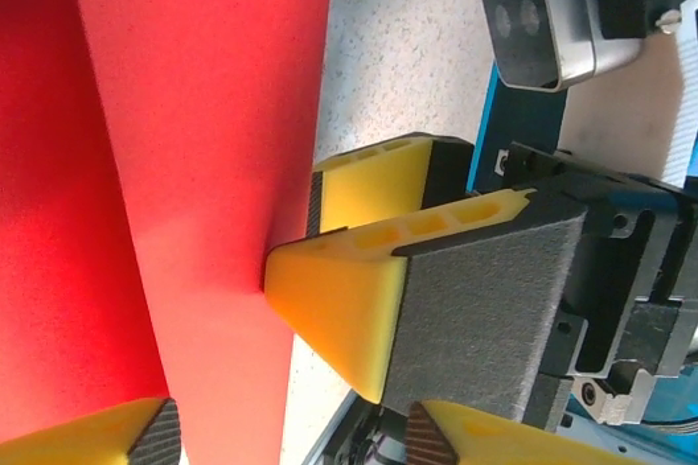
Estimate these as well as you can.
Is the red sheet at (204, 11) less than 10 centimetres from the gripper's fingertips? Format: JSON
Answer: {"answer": true}
